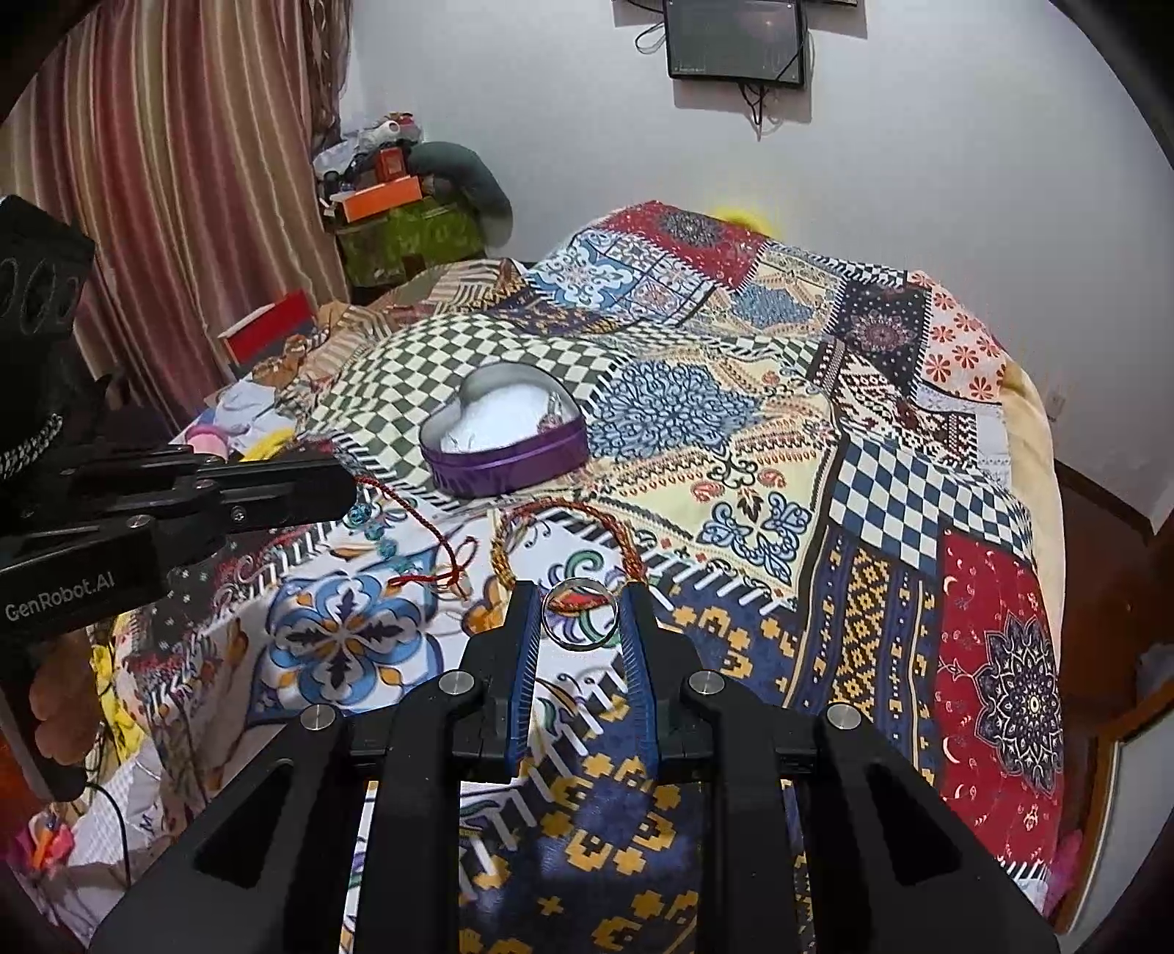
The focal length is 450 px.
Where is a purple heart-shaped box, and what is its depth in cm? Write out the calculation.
Location: (548, 455)
Endpoints: (424, 457), (574, 401)
Size in the image = sqrt((574 - 424)^2 + (457 - 401)^2) = 160 px
True size ≈ 9.6 cm
Distance from the camera = focal length * true size / size in the image = 450 * 9.6 / 160 = 27.0 cm
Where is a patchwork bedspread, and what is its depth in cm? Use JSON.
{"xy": [797, 425], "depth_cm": 24.8}
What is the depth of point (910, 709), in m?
0.142
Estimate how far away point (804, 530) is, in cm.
21.1
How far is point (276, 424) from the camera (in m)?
0.680
